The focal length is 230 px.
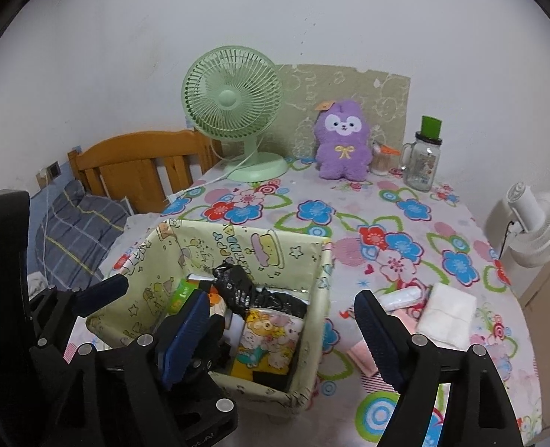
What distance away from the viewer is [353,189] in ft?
1.671

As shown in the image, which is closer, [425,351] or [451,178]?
[425,351]

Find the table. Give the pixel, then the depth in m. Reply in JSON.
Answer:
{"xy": [395, 209], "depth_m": 0.434}

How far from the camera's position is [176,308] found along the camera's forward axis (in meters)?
0.234

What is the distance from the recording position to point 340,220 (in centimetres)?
40.2

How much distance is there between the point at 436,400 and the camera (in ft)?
0.461

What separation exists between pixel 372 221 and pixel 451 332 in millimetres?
259

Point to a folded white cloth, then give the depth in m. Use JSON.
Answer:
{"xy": [447, 315], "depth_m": 0.203}

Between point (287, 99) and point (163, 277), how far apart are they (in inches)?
22.55

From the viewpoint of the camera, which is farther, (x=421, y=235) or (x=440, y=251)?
(x=421, y=235)

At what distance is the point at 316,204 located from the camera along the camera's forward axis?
451mm

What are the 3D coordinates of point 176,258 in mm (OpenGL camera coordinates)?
(-127, -44, -273)

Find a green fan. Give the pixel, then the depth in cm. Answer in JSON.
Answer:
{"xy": [235, 109], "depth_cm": 42.1}

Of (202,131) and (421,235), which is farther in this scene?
(202,131)

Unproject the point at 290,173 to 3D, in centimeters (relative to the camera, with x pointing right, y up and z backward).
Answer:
(3.9, 13.1, -59.1)

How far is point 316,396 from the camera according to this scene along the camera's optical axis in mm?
176

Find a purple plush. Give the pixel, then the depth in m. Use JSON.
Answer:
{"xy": [343, 142], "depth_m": 0.513}

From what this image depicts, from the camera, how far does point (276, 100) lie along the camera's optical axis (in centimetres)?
43.2

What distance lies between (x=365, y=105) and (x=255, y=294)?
1.922 ft

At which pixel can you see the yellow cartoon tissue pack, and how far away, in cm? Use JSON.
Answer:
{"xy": [268, 343], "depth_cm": 18.0}

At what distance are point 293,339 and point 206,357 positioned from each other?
107 millimetres

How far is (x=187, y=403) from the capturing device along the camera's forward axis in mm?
63

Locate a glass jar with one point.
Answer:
(422,161)
